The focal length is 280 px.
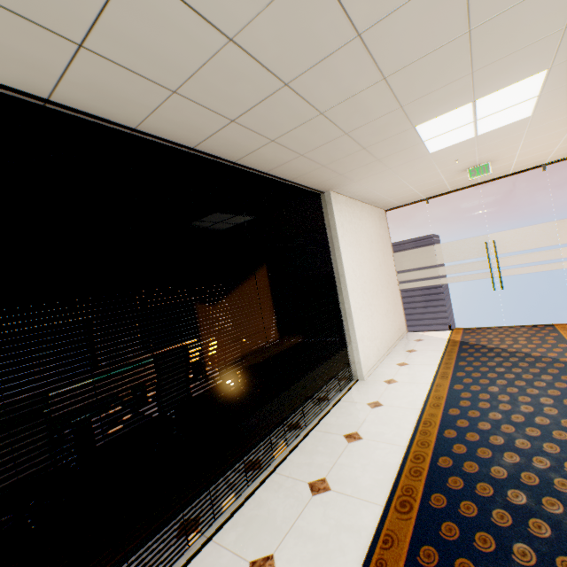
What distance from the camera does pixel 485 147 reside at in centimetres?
375

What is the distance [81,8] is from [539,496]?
370cm

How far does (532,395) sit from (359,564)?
274 cm

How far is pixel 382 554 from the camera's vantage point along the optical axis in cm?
171

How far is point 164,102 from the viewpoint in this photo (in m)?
1.82

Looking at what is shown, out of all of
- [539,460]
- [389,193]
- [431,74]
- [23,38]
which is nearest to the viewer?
[23,38]

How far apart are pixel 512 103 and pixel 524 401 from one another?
3017 millimetres

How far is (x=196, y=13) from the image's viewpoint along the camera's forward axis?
129 cm

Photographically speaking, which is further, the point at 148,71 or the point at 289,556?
the point at 289,556

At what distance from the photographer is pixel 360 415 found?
3.38m

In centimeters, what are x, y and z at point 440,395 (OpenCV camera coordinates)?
(194, 138, 349)

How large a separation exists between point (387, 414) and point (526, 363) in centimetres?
230

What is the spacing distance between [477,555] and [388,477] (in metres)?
0.76

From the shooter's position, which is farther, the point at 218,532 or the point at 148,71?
the point at 218,532

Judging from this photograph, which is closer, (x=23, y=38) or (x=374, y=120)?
(x=23, y=38)

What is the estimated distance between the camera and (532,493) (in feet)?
6.34

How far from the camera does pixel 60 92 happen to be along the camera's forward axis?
1590mm

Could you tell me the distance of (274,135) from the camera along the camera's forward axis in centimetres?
248

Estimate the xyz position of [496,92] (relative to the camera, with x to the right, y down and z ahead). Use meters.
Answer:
(1.83, -1.64, 2.43)

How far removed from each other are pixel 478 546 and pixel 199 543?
5.94ft

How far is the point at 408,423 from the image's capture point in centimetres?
305

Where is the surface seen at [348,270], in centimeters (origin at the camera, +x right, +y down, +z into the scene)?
(105, -21, 455)

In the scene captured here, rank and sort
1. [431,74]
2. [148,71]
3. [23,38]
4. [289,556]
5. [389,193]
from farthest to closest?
[389,193] > [431,74] > [289,556] > [148,71] > [23,38]
